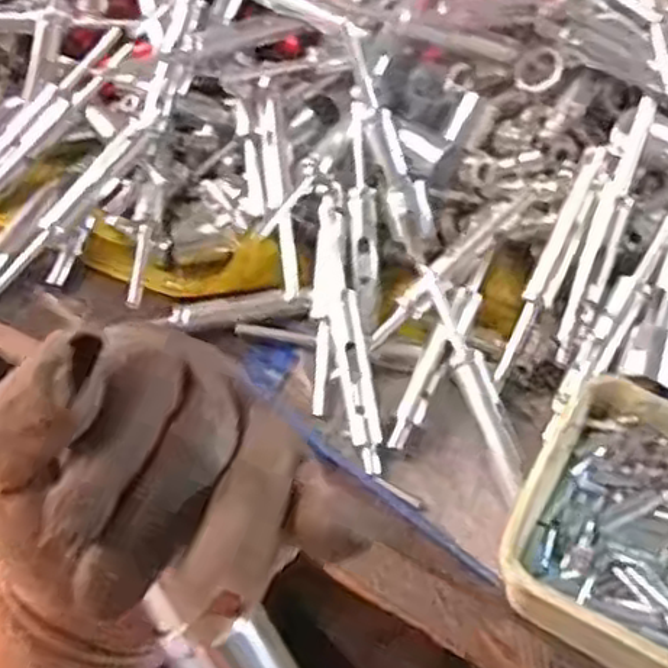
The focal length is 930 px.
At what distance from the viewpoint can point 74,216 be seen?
0.567 meters

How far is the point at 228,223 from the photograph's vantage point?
56.0 cm

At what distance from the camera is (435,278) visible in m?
0.531

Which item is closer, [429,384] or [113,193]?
[429,384]

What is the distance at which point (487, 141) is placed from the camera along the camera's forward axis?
0.587 meters

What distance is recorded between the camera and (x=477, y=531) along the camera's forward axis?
48.9 cm

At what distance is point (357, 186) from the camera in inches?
22.32

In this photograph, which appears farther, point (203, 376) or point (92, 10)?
point (92, 10)

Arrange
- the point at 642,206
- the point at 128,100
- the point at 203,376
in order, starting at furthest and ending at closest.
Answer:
the point at 128,100 > the point at 642,206 > the point at 203,376

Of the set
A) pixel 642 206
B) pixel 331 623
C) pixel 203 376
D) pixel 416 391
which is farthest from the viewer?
pixel 331 623

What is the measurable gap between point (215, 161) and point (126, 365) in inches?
15.83

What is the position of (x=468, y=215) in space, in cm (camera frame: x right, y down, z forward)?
(8.4, -7.5, 59.0)

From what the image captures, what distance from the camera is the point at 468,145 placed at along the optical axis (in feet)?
1.907

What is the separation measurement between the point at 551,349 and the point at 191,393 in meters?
0.340

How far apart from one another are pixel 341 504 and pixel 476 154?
0.759ft

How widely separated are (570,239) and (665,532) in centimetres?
17.0

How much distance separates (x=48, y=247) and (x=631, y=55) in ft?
1.207

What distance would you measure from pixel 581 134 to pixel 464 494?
0.246m

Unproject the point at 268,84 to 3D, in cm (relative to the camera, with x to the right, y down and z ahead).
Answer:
(-4.2, -16.0, 59.2)

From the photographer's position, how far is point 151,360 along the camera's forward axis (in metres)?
0.240

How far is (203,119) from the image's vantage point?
627 mm

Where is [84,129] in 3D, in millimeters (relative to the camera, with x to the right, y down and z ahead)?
(-166, -136, 607)

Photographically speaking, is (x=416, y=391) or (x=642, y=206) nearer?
(x=416, y=391)
